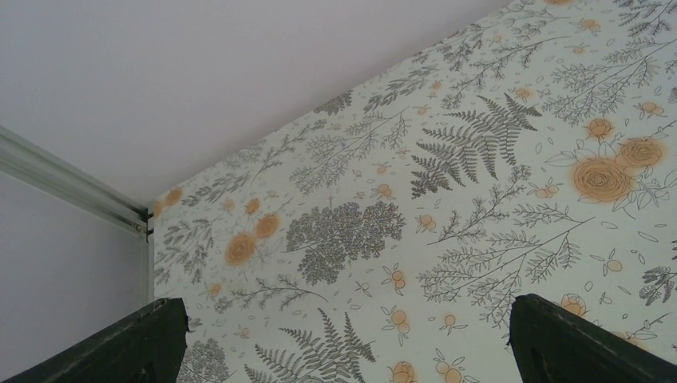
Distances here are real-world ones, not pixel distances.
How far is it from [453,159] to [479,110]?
0.068m

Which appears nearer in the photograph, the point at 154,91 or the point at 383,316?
the point at 383,316

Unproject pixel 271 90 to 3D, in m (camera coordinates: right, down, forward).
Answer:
(-0.088, -0.129, 0.445)

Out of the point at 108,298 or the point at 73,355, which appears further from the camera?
the point at 108,298

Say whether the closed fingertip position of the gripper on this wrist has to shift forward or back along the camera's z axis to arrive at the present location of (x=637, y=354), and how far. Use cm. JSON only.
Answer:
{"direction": "back", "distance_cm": 3.6}

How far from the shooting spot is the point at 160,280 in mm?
419

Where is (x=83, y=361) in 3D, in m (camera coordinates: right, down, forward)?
(-0.046, 0.030, 0.061)

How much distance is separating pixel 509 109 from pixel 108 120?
0.453 metres

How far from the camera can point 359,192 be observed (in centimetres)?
38.0

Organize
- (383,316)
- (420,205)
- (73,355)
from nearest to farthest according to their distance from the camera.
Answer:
(73,355), (383,316), (420,205)

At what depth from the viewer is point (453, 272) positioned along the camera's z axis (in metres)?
0.303

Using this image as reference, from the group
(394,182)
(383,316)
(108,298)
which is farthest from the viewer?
(108,298)

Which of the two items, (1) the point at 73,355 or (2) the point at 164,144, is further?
(2) the point at 164,144

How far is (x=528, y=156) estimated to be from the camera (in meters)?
0.332

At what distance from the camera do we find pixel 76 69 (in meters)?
0.349

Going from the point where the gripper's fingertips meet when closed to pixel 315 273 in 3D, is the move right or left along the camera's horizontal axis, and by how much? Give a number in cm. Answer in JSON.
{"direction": "left", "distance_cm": 2.6}

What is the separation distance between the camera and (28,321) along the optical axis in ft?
1.060

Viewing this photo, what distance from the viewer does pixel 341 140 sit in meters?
0.428

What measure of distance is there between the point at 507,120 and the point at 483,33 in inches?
5.73

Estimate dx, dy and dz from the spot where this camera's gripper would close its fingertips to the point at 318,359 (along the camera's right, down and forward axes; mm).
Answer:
(-21, 116, 212)

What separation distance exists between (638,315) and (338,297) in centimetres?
23.0

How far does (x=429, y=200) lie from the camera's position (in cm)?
34.6

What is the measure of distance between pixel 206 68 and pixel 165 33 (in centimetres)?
5.4

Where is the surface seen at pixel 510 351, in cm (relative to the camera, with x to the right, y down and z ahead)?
(13.0, 12.2, 26.0)

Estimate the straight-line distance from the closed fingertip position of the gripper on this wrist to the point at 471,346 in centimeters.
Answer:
22.1

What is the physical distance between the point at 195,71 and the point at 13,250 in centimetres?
25.9

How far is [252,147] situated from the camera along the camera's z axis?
48.2cm
